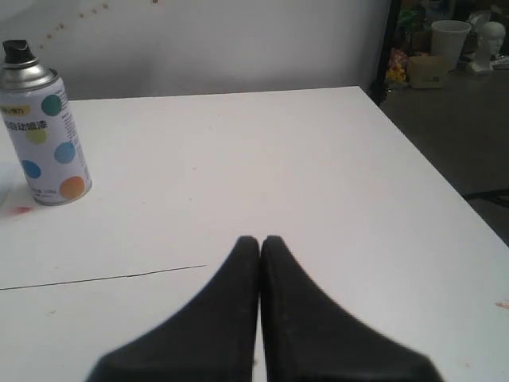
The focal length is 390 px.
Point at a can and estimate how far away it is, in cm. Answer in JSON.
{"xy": [45, 131], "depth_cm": 38.2}
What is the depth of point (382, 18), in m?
0.74
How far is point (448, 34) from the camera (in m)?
2.99
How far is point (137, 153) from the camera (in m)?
0.52
